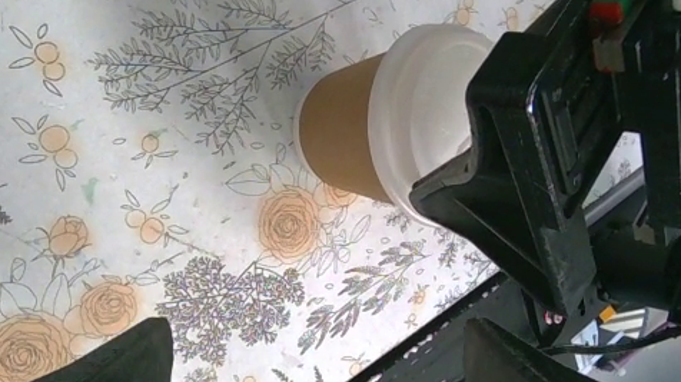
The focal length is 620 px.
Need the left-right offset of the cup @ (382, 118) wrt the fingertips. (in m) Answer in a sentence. In the left-right direction, the cup @ (382, 118) is displaced from the claw by 0.024 m to the right.
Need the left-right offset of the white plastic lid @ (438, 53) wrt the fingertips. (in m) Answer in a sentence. In the left-right direction, the white plastic lid @ (438, 53) is displaced from the claw by 0.047 m to the right.
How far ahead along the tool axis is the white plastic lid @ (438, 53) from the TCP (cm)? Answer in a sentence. The forward distance from the fingertips along the gripper's pointing direction to the white plastic lid @ (438, 53) is 14.2 cm.
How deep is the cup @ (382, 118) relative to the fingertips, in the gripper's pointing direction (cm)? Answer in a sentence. The forward offset of the cup @ (382, 118) from the gripper's fingertips along the gripper's pointing direction is 11.8 cm.
